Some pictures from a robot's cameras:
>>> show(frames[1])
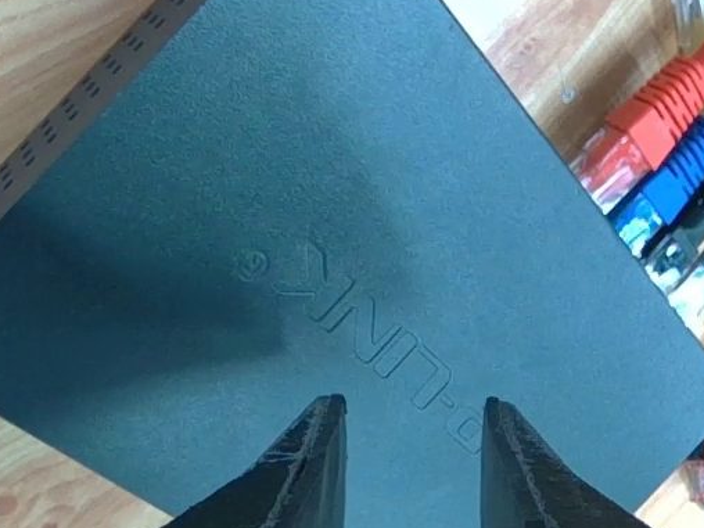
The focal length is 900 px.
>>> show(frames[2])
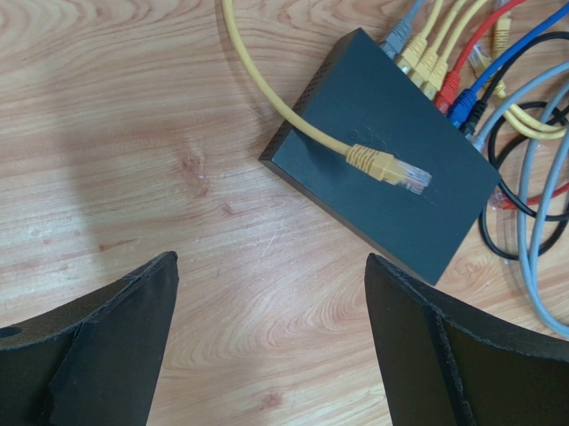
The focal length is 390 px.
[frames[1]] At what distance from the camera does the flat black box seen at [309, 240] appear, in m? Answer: around 0.153 m
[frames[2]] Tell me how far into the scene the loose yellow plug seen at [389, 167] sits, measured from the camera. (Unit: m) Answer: around 0.203 m
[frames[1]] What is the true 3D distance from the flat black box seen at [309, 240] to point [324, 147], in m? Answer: around 0.016 m
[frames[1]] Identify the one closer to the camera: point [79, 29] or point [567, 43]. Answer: point [79, 29]
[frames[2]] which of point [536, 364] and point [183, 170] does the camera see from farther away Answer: point [183, 170]
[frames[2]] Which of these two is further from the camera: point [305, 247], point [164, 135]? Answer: point [305, 247]
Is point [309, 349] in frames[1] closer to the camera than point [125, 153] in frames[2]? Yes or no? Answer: yes
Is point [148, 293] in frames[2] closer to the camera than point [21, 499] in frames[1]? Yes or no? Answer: yes
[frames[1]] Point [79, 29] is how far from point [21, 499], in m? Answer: around 0.092 m
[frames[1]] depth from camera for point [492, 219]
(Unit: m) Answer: around 0.166 m
